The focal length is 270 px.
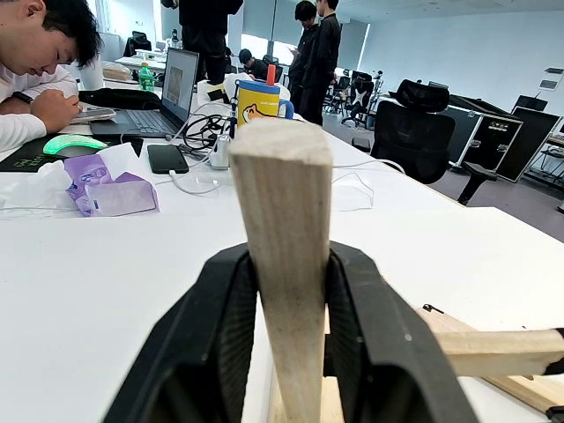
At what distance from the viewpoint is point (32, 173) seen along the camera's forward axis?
0.529 metres

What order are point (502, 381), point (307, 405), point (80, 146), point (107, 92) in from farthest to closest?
point (107, 92), point (80, 146), point (502, 381), point (307, 405)

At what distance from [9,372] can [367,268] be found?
1.031ft

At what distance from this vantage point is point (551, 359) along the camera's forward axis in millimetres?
141

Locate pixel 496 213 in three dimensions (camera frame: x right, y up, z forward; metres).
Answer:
(0.531, 0.043, 0.679)

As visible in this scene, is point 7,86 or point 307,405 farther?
point 7,86

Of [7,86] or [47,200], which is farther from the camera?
[7,86]

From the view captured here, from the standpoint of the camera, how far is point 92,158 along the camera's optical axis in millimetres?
457

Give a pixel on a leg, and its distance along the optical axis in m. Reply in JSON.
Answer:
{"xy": [284, 176], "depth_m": 0.065}

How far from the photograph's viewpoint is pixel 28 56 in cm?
69.2

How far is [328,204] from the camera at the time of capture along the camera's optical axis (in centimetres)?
7.0

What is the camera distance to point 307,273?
8.0 cm

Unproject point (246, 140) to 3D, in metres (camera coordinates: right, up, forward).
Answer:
(-0.010, 0.022, 0.066)

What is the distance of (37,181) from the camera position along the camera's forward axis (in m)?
0.433

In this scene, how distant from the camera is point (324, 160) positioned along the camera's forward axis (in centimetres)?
6.4

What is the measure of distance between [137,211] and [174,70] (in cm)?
72.7

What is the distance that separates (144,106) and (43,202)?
2.756 feet
